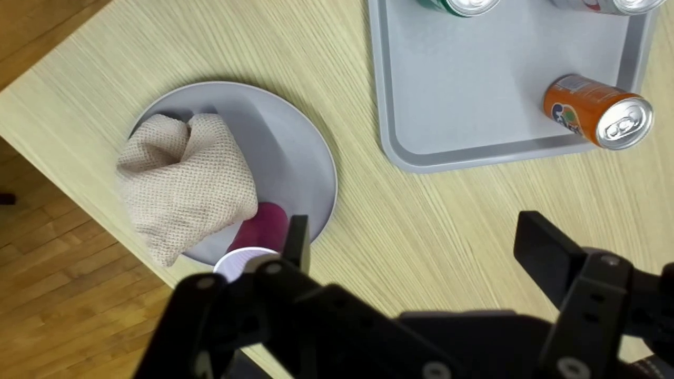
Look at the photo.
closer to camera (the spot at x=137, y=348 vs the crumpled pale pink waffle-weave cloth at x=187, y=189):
the crumpled pale pink waffle-weave cloth at x=187, y=189
